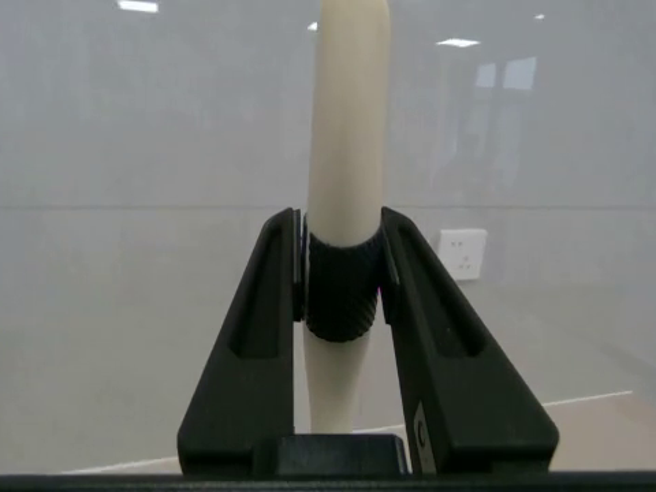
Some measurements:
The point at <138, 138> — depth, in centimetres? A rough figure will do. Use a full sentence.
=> The camera sees the point at <138, 138> at a depth of 53 centimetres.
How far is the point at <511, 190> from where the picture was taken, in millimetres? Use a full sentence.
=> In camera coordinates, the point at <511, 190> has a depth of 688 millimetres.
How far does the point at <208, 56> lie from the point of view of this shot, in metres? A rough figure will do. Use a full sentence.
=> From the viewpoint of this photo, the point at <208, 56> is 0.52 metres away.
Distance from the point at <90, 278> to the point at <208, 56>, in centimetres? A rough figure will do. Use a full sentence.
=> From the point at <208, 56> to the point at <90, 278> it is 32 centimetres.
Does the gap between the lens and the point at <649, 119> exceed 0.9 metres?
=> no
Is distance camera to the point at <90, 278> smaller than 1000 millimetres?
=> yes
